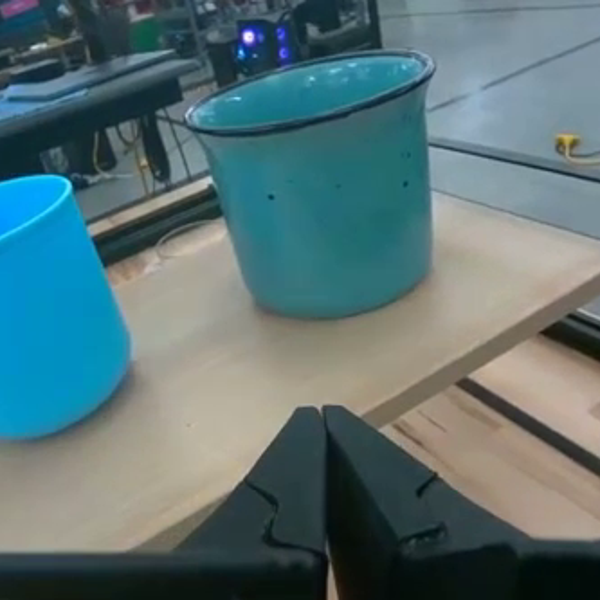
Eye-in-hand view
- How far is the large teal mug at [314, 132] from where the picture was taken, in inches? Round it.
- 9 inches
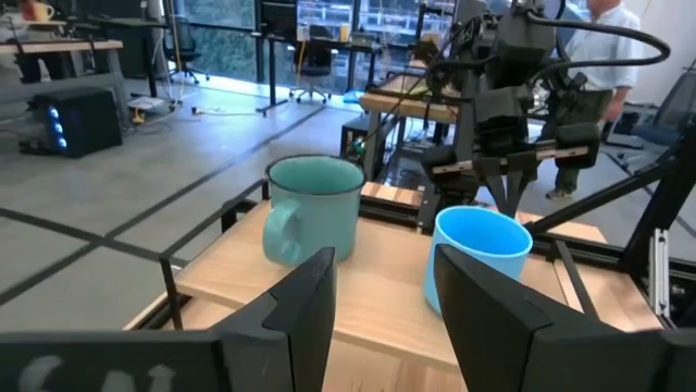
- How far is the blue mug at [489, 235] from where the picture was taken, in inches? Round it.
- 14 inches
